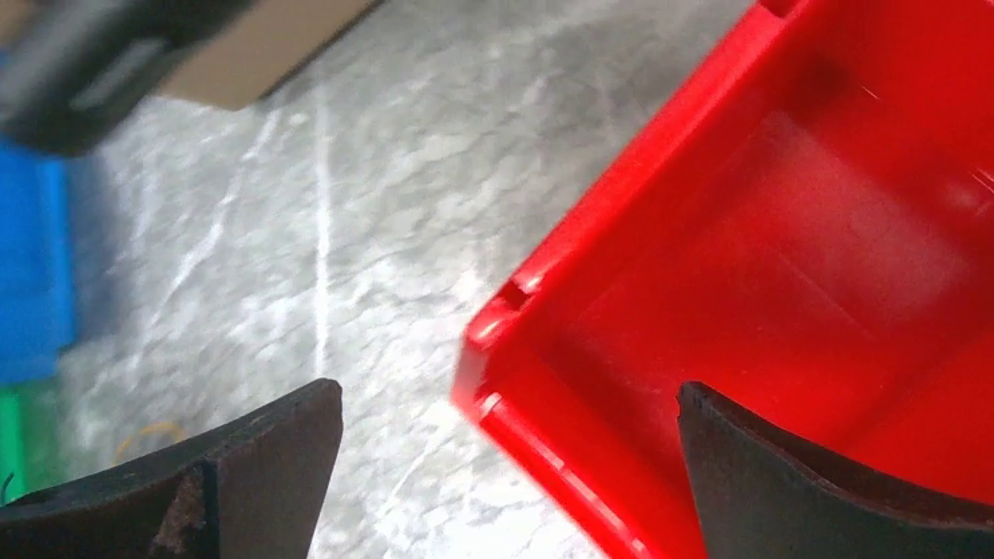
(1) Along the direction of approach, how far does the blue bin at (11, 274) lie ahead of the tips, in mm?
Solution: That'd be 96 mm.
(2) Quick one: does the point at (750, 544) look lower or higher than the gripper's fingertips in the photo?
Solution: The point at (750, 544) is lower in the photo.
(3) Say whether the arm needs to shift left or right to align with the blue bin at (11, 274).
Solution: Left, no doubt.
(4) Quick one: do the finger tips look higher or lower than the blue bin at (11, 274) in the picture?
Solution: The finger tips are lower in the picture.
